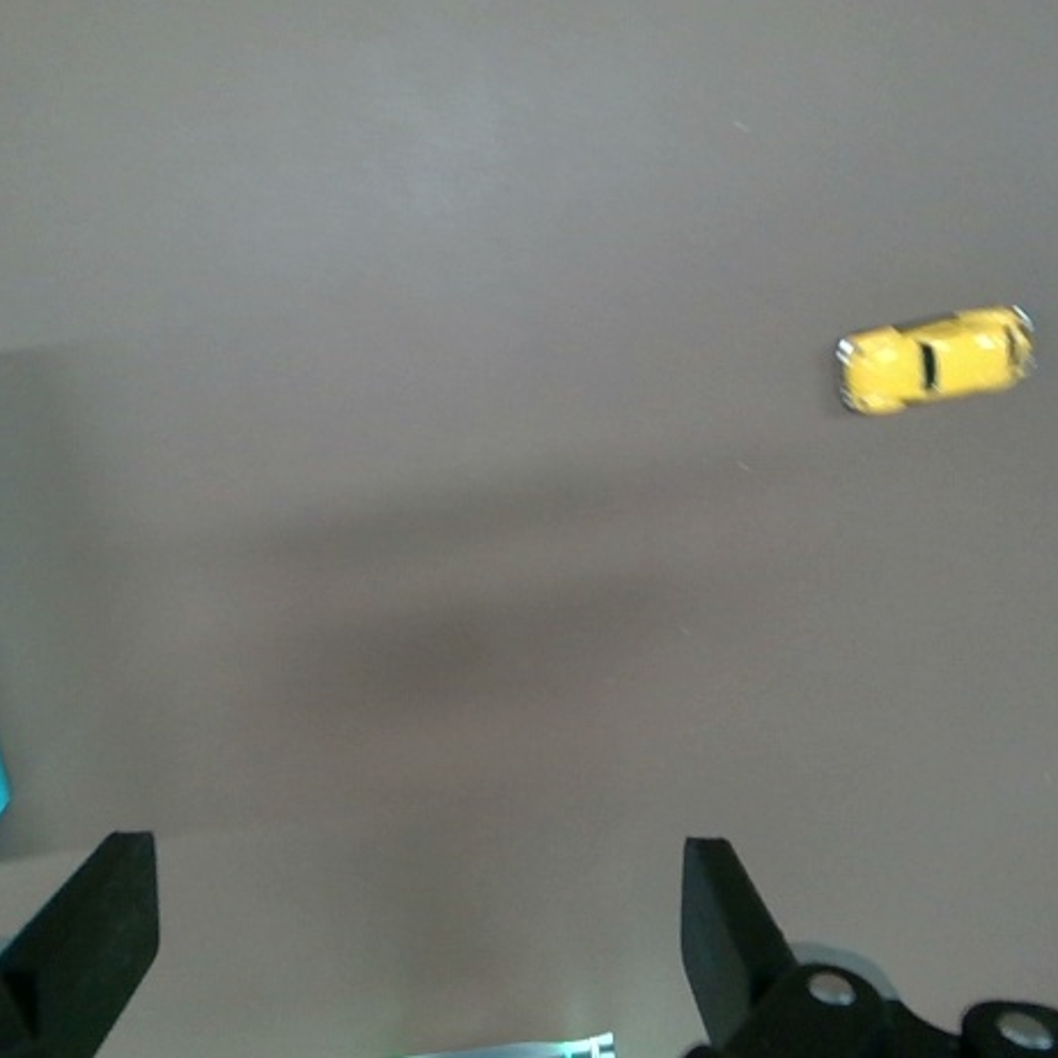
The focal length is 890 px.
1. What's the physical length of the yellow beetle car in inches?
Around 4.5 inches.
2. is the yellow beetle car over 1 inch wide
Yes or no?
Yes.
